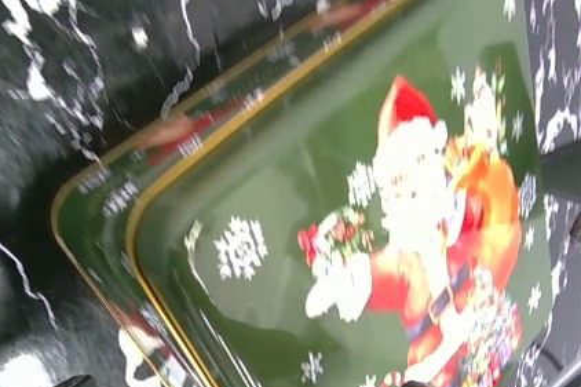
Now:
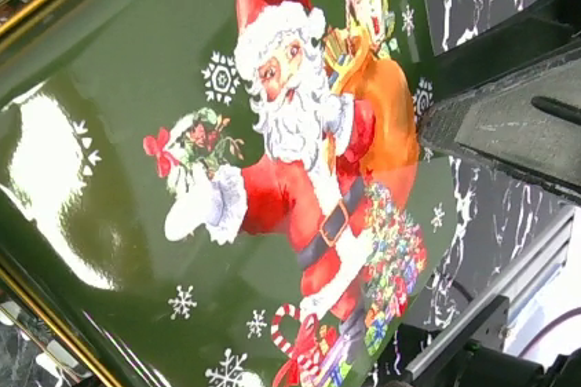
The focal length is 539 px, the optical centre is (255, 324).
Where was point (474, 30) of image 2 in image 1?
[565, 113]
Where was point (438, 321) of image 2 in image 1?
out of view
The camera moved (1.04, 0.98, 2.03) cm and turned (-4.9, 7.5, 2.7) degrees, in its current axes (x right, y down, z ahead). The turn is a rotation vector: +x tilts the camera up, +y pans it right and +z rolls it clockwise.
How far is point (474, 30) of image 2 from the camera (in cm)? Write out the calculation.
Same point in image 1: (565, 113)
Lens distortion: small
Corrected for the turn = (565, 113) rotated by (4.9, -7.5, -2.7) degrees = (476, 61)
Disparity in y = 61 - 30 = 31 px
Pixels from centre = 61 - 324 = -263 px
Depth = (focal length * move down - pixels from centre * move ahead) / disparity = (539 * 0.98 - (-263) * 2.03) / 31 = (528.22 - (-533.89)) / 31 = 1062.11 / 31 = 34.3 cm
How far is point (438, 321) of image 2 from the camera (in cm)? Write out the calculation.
Same point in image 1: out of view, so can't triangulate
Estimated depth: about 42.4 cm
